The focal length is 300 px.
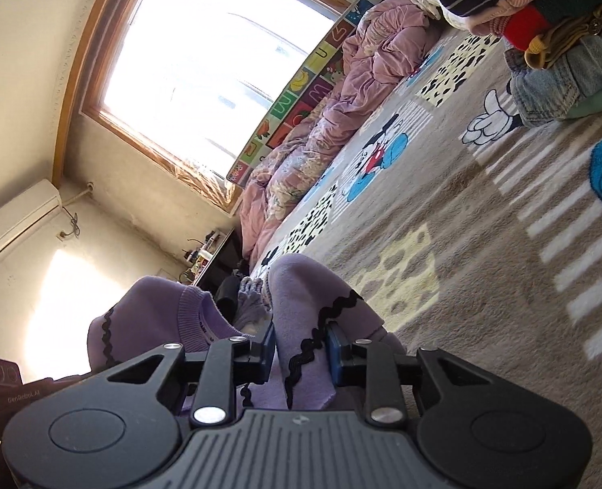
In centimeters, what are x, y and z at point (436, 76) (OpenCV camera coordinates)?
(33.3, -41.6, 60.6)

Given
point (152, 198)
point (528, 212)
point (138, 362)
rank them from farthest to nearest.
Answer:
point (152, 198), point (528, 212), point (138, 362)

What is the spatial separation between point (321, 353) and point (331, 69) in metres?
1.635

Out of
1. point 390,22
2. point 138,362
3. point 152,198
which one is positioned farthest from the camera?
point 152,198

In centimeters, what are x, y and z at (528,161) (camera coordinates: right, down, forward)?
(18.6, -7.0, 18.8)

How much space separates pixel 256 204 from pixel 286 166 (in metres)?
0.306

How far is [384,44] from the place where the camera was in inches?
40.36

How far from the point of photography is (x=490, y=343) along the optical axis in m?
0.142

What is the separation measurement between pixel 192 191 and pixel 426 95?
5.984ft

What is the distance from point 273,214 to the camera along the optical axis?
4.946 feet

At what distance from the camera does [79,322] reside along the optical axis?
1.623 meters

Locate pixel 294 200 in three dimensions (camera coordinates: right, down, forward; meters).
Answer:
(-0.033, -0.209, 1.432)

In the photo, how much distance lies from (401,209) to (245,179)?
5.375 ft

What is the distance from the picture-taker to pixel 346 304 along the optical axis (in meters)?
0.137

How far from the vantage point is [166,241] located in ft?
7.802

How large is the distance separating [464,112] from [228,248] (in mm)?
2005

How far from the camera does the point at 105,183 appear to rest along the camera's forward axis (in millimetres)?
2165

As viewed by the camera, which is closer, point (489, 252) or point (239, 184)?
point (489, 252)

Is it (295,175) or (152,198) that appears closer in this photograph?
(295,175)

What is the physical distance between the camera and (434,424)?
5.1cm

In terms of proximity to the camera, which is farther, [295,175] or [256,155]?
[256,155]

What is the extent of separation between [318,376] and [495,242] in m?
0.160

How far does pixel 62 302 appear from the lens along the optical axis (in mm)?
1614
